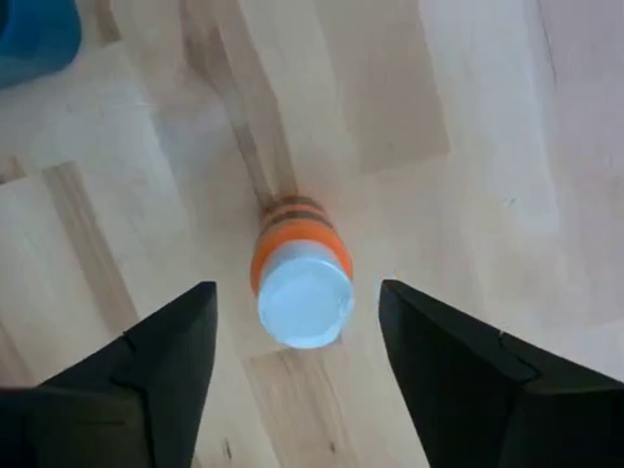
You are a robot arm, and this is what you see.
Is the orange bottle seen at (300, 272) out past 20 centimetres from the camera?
no
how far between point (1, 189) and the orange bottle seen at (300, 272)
Going straight from point (1, 189) to the orange bottle seen at (300, 272) covers 17.7 centimetres.
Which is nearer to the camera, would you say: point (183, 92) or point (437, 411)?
Weighing point (183, 92) against point (437, 411) for camera distance, the nearer is point (437, 411).
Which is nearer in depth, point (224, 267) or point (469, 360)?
Of point (224, 267) and point (469, 360), the one in front from the camera's view is point (469, 360).
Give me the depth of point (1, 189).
From the lens, point (1, 189) is about 19.7 centimetres away.
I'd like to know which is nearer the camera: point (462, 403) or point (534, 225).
Of point (462, 403) and point (534, 225), the shallower in depth is point (462, 403).
